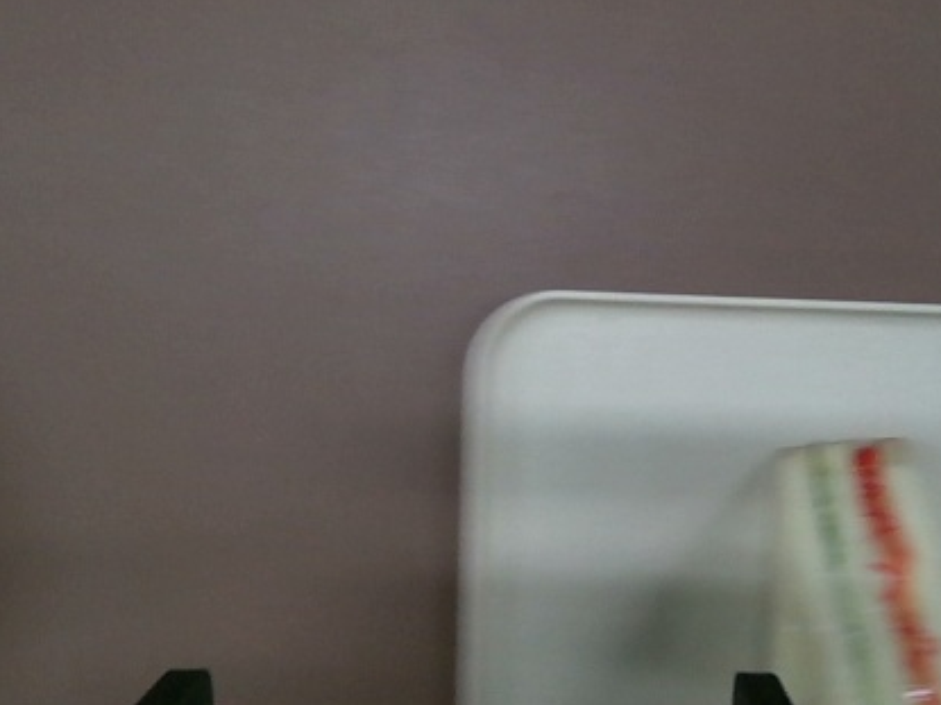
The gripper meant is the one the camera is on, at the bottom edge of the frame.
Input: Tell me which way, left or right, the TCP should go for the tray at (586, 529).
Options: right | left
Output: right
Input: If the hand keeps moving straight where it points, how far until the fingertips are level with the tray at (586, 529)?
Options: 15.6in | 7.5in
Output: 7.5in
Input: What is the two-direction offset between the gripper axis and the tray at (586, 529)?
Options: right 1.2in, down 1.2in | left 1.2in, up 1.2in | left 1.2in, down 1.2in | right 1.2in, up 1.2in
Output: right 1.2in, down 1.2in
